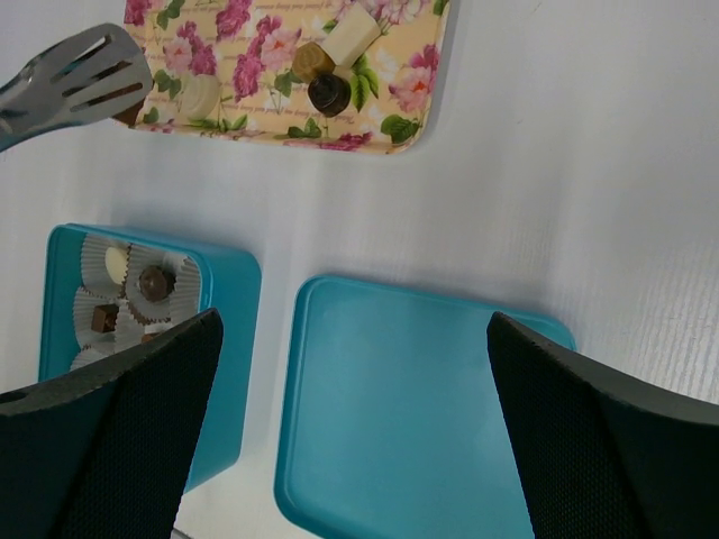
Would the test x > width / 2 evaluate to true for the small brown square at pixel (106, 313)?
no
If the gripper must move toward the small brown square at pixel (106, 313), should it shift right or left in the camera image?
left
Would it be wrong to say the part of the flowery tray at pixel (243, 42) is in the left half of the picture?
no
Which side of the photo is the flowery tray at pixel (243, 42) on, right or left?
left
